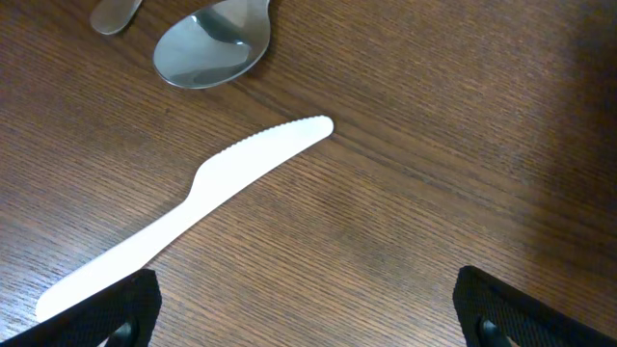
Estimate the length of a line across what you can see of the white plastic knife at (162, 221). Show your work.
Actual span ≈ 17.1 cm
Edges: (36, 311), (310, 117)
Span in the image = √((310 − 36)² + (311 − 117)²) = 336 px
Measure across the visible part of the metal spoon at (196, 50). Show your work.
Actual span ≈ 5.9 cm
Edges: (154, 64), (269, 26)
Span in the image = √((269 − 154)² + (64 − 26)²) = 121 px
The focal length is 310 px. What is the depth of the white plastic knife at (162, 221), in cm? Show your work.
Depth = focal length × actual span / span in the image = 310 × 17.1 / 336 = 15.8 cm
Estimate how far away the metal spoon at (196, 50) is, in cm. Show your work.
Depth = focal length × actual span / span in the image = 310 × 5.9 / 121 = 15.1 cm
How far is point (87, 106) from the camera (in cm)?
16.6
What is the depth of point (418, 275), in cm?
15.8
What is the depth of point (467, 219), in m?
0.160
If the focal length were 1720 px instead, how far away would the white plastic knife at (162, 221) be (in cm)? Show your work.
Depth = focal length × actual span / span in the image = 1720 × 17.1 / 336 = 87.5 cm
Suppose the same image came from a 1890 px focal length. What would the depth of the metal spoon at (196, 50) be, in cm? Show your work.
Depth = focal length × actual span / span in the image = 1890 × 5.9 / 121 = 92.2 cm
